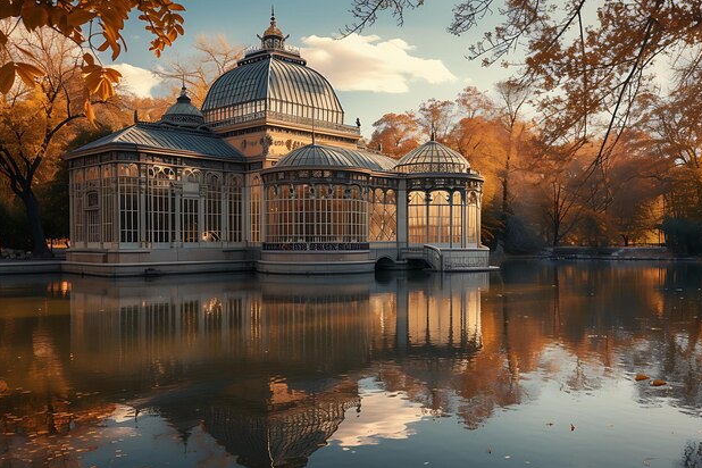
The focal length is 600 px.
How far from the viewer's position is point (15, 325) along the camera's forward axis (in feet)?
52.3

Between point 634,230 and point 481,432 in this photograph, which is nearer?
point 481,432

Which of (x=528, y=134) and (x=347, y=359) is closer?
(x=347, y=359)

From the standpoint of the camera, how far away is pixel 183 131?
4012cm

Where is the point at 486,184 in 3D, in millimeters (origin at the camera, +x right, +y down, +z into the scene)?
(12567, -4576, 55918)

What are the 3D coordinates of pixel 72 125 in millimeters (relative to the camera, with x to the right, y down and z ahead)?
(-21546, -8383, 46736)

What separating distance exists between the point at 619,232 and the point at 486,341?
187 feet

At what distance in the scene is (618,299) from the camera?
73.9 feet

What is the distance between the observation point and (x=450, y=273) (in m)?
37.5

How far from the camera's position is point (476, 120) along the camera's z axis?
6021 cm

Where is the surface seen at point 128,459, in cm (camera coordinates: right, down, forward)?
(-243, 247, 663)

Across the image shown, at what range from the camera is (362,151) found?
46785 mm

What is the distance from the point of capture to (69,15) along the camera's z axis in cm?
341

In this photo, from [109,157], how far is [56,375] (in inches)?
1041

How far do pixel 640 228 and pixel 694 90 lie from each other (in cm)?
6047

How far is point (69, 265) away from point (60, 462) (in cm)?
3315

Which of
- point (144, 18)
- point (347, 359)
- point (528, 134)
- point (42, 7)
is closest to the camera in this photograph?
point (42, 7)

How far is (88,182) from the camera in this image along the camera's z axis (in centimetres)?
3625

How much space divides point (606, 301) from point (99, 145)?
2766cm

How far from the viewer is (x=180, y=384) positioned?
981 cm

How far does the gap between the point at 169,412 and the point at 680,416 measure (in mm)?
6942

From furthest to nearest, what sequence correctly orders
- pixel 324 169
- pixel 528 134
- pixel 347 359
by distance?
pixel 528 134, pixel 324 169, pixel 347 359
